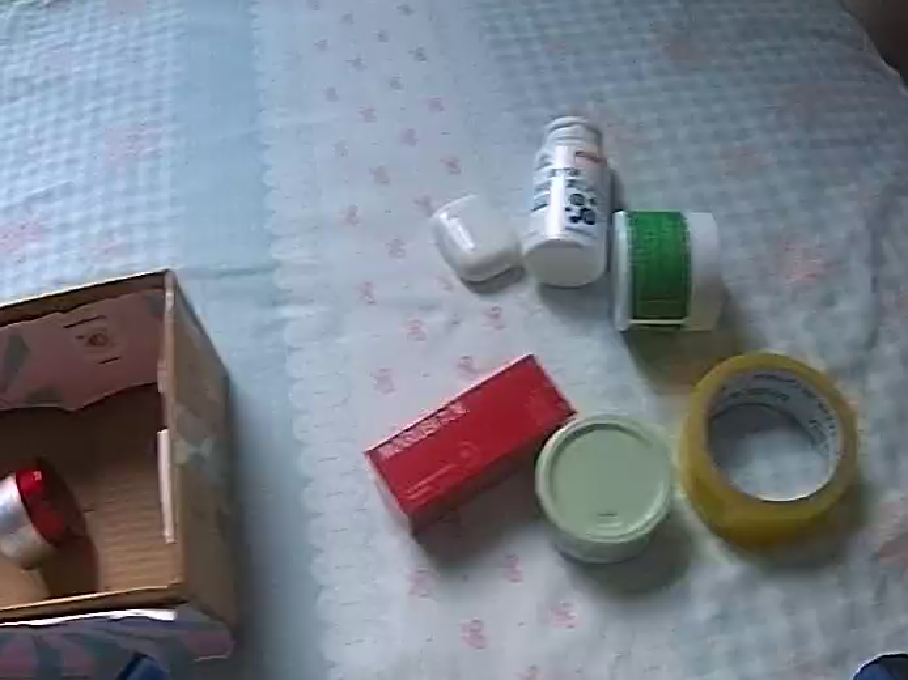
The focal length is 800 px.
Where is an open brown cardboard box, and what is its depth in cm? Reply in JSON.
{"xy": [195, 442], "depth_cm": 36.8}
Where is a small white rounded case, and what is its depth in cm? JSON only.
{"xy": [475, 239], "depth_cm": 47.0}
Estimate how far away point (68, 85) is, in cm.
55.8
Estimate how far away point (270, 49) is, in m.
0.564
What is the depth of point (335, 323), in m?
0.468
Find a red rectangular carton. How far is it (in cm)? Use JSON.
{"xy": [470, 442], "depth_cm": 39.9}
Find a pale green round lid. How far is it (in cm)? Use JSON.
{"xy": [606, 484], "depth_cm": 39.1}
